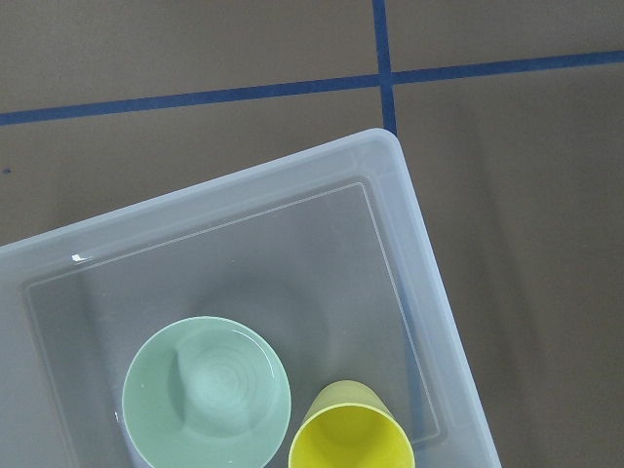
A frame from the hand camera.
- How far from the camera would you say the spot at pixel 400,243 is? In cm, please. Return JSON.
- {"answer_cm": 34}
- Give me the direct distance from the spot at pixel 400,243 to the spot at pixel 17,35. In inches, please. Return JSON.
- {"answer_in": 14}
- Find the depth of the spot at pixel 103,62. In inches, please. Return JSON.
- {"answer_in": 15}
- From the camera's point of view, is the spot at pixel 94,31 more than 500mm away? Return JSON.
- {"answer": false}
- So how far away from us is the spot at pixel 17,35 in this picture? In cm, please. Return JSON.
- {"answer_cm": 38}
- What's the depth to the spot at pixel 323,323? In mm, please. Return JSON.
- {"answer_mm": 362}
